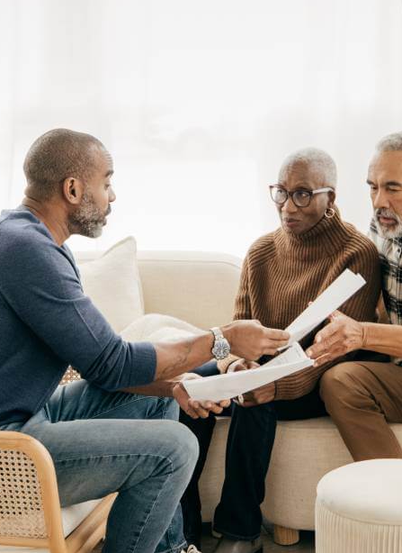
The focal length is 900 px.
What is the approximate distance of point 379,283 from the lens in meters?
2.58

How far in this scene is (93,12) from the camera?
12.1 feet

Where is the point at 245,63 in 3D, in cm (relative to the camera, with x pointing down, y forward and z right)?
(-87, 367, 18)

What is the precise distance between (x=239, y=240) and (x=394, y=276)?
1300 mm

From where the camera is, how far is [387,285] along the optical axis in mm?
2591

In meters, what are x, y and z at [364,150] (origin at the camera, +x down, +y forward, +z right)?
(-0.51, 3.64, 0.66)

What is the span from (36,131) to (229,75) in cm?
85

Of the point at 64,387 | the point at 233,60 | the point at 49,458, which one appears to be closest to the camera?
the point at 49,458

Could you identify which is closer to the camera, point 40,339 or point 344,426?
point 40,339

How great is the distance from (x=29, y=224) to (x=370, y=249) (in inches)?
43.2

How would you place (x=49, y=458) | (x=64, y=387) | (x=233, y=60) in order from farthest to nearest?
1. (x=233, y=60)
2. (x=64, y=387)
3. (x=49, y=458)

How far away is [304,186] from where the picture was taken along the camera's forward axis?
8.34 ft

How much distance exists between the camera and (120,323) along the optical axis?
285 cm

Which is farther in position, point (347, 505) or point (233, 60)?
point (233, 60)

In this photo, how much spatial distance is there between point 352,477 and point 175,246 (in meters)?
2.01

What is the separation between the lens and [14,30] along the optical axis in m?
3.73

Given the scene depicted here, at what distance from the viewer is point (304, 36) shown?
3.62m

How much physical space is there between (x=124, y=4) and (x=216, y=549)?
7.37ft

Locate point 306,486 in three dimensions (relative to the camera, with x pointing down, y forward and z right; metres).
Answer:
(0.59, 2.50, 0.29)

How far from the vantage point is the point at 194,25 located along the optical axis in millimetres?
3670

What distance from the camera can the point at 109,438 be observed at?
1.81m

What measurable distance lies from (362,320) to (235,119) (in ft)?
4.74

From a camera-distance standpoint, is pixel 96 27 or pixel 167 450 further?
pixel 96 27
